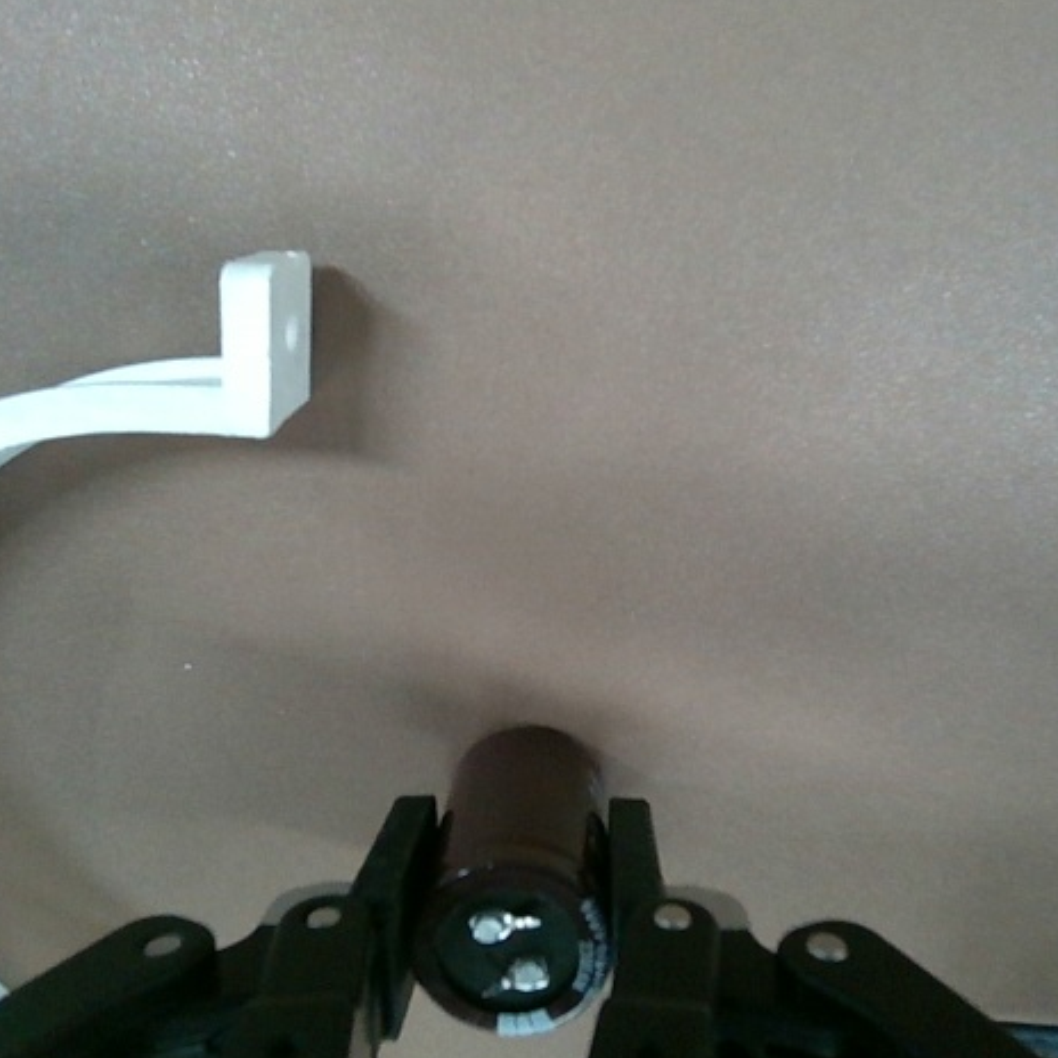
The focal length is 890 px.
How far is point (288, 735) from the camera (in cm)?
16.5
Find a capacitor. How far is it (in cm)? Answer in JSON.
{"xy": [509, 926], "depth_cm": 12.3}
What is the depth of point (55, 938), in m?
0.18
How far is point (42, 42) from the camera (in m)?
0.14
